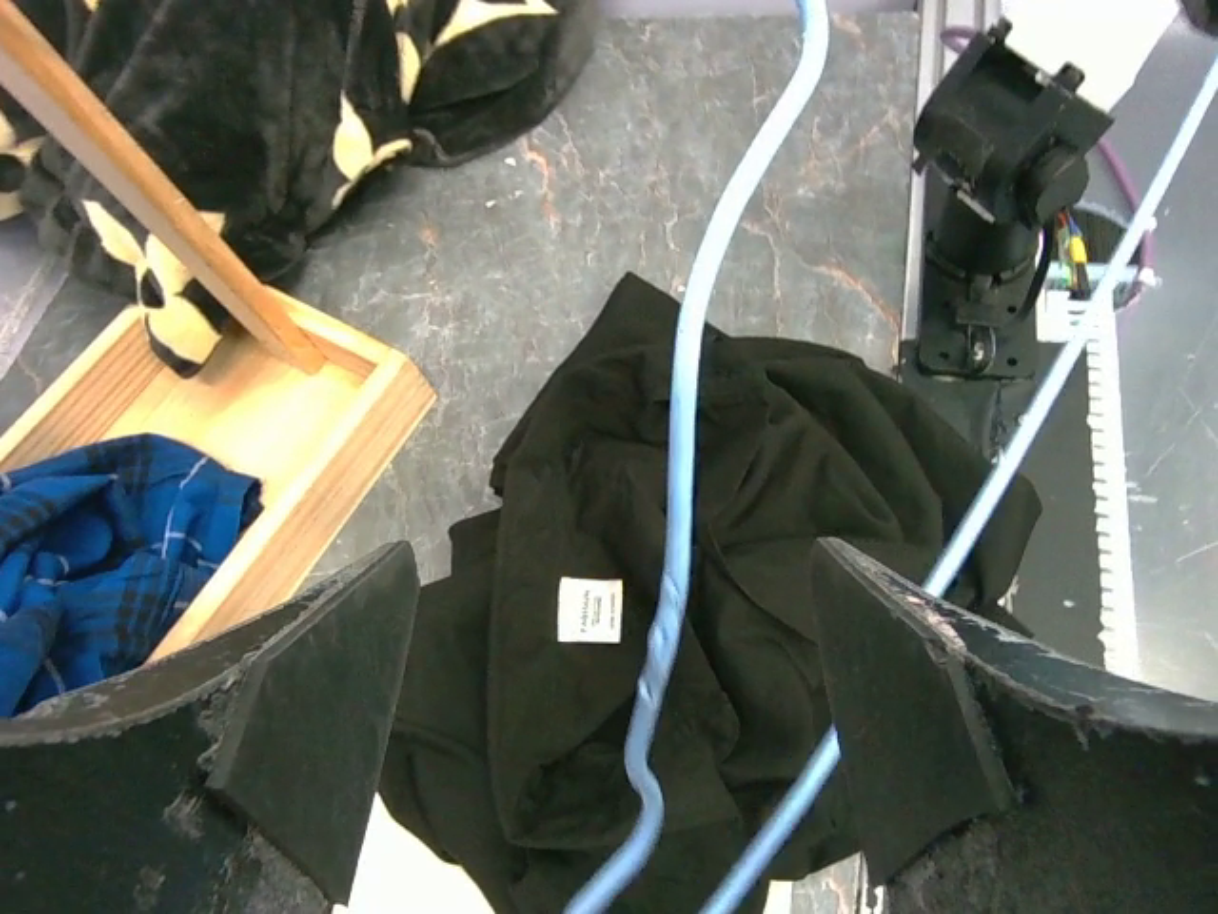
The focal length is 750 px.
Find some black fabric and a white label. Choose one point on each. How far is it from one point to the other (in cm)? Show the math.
Black fabric: pixel (505, 775), depth ~ 32.4 cm
White label: pixel (590, 604), depth ~ 36.7 cm
Gap in the image plane ~ 7.6 cm
Depth gap = 36.7 - 32.4 = 4.3 cm
Total distance = sqrt(gap in the image plane**2 + depth gap**2) = sqrt(7.6**2 + 4.3**2) = 8.7 cm
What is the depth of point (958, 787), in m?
0.08
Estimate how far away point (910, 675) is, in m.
0.10
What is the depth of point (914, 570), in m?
0.35
